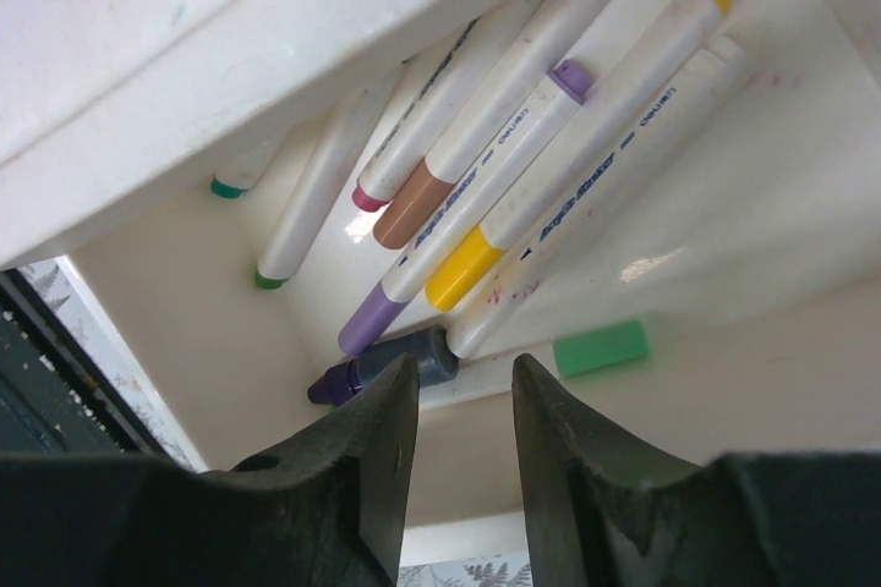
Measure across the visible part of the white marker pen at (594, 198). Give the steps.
Real span ≈ 12.8 cm
Endpoints: (451, 349), (739, 47)
Apparent span = sqrt((739 - 451)^2 + (349 - 47)^2) = 417 px
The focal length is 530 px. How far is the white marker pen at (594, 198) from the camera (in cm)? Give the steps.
Distance = focal length * real span / apparent span = 530 * 12.8 / 417 = 16.3 cm
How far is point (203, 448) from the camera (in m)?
0.154
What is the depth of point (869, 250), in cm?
16.6
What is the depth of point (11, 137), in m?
0.112
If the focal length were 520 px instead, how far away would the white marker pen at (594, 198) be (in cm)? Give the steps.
Distance = focal length * real span / apparent span = 520 * 12.8 / 417 = 16.0 cm
